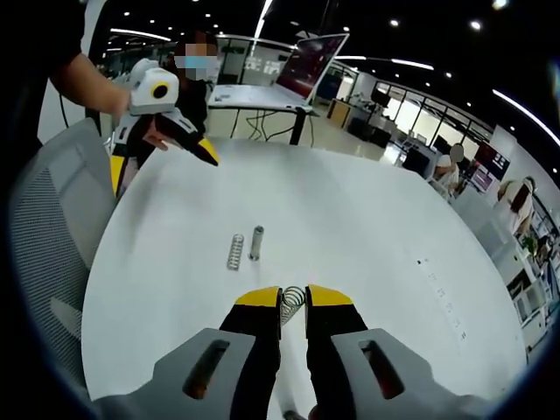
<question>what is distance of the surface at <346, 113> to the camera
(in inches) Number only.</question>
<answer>169.8</answer>
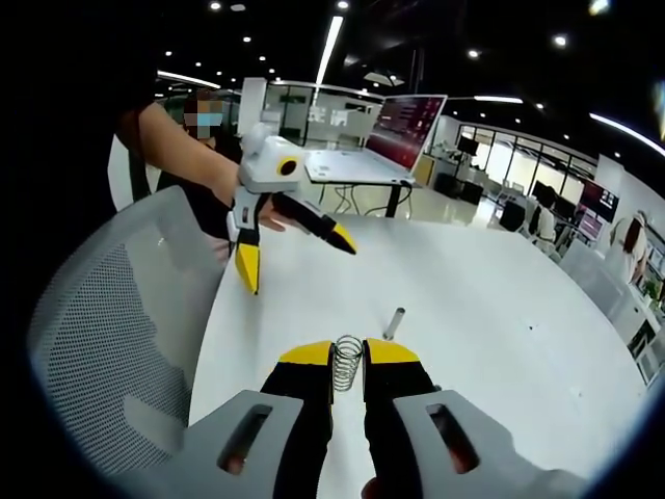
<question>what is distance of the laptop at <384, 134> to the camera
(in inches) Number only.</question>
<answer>25.3</answer>
